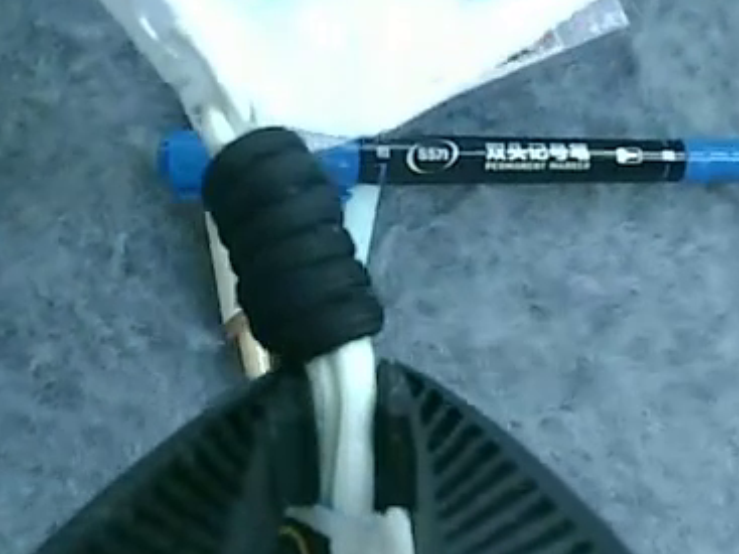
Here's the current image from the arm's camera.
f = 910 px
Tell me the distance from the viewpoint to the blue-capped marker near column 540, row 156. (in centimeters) 19.9
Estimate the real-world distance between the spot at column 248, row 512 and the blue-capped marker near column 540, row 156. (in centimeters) 12.1
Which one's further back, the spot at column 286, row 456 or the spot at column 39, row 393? spot at column 39, row 393
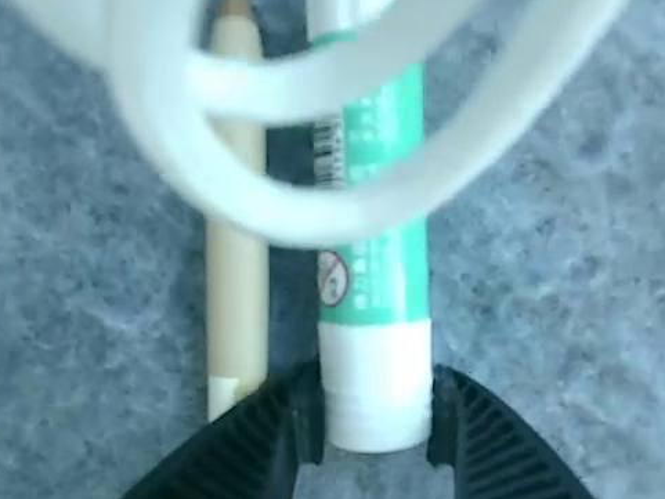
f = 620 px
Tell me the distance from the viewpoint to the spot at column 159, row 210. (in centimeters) 12.0
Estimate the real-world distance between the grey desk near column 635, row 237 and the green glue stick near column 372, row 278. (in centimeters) 5.5
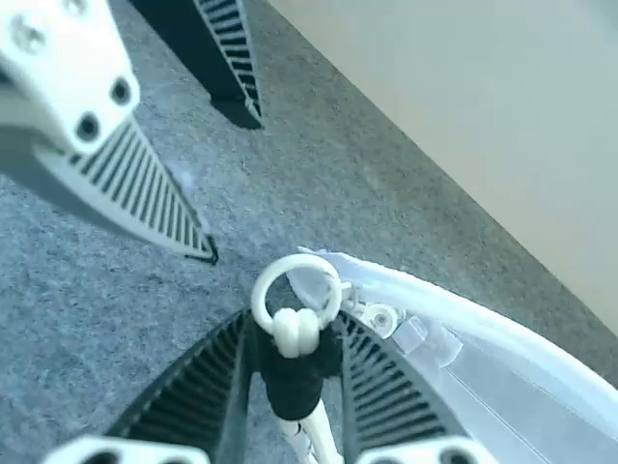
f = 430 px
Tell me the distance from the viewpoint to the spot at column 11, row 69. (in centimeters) 6.0
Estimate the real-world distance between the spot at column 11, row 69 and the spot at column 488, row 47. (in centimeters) 46.5
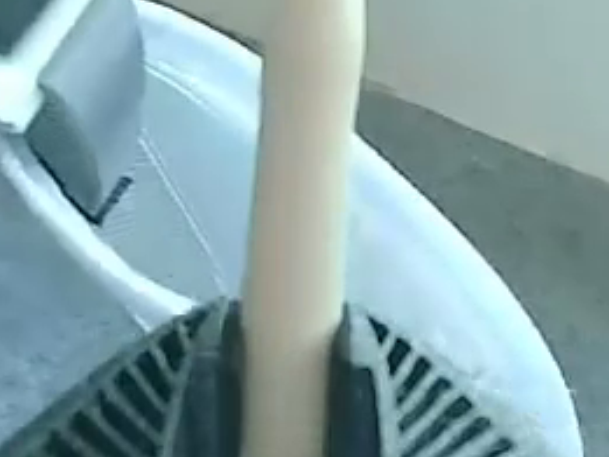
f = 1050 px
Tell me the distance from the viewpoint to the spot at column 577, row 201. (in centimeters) 54.7
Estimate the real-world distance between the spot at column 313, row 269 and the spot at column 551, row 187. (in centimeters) 45.5
